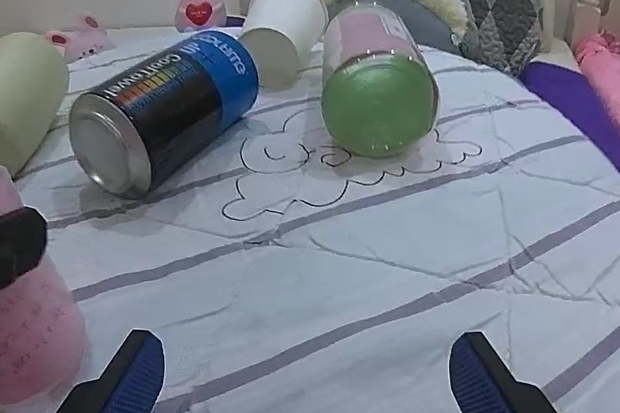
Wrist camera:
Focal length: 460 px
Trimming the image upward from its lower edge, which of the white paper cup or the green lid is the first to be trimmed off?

the green lid

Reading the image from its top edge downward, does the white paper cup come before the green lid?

yes

